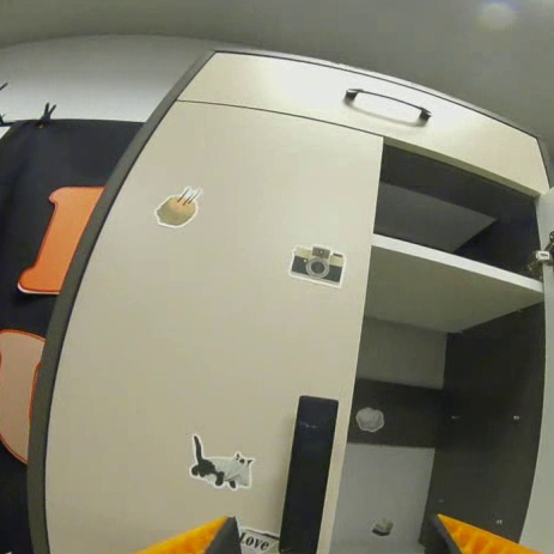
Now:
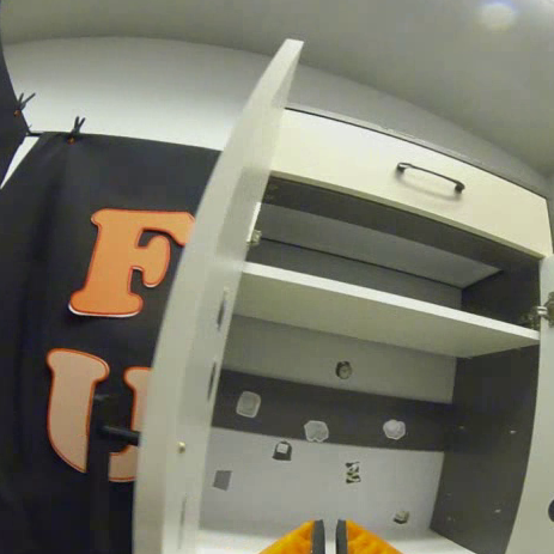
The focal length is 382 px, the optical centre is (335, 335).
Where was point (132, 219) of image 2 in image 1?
[87, 195]
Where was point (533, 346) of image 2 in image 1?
[536, 303]
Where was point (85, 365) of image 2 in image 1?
[28, 345]
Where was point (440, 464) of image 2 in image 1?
[430, 464]
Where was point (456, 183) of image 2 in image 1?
[420, 110]
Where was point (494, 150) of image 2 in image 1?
hidden
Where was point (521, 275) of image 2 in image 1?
[516, 225]
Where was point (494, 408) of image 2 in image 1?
[492, 389]
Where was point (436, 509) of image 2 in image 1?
[427, 517]
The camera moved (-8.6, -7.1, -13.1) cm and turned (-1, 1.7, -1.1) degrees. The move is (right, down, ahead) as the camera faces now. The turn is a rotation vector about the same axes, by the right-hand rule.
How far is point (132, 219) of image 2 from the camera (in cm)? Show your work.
Same point in image 1: (87, 195)
Lens distortion: too large to triangulate
Depth ≈ 81.4 cm
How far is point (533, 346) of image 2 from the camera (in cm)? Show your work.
Same point in image 1: (536, 303)
Lens distortion: too large to triangulate
Depth ≈ 59.4 cm
